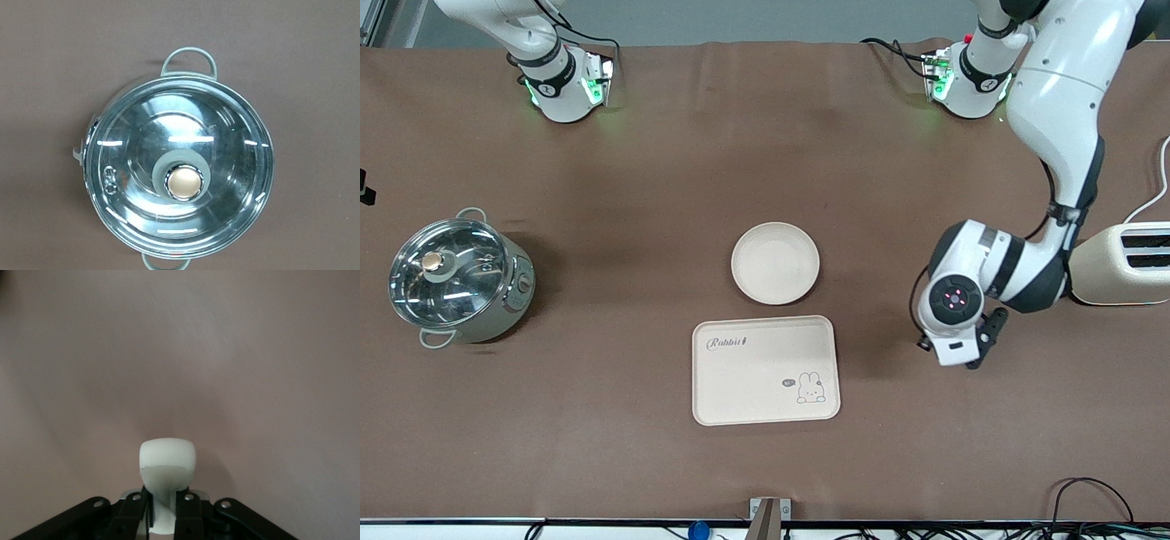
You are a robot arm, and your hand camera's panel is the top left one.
Query: how wide would u say the pot at (179,175) is
(in cm) Tell me briefly.
Result: 24 cm or so.
Query: From the camera, how far is the pot at (179,175) (cm)? Tell me briefly.
Result: 43 cm from the camera.
